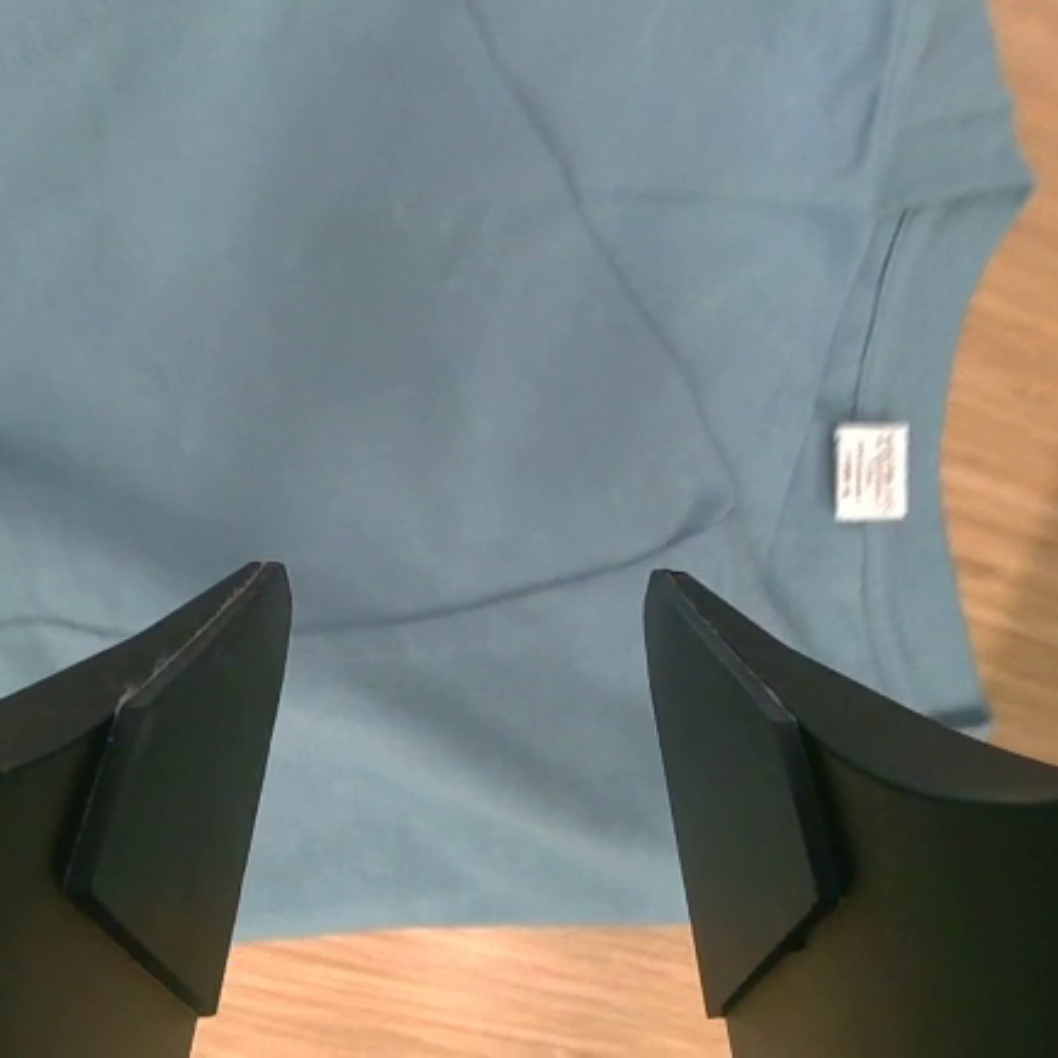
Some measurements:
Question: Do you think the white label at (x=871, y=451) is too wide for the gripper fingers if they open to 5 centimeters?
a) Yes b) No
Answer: b

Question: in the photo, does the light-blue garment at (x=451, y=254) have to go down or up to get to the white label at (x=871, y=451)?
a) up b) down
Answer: b

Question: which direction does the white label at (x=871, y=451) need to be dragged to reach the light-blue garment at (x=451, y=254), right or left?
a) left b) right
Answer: a

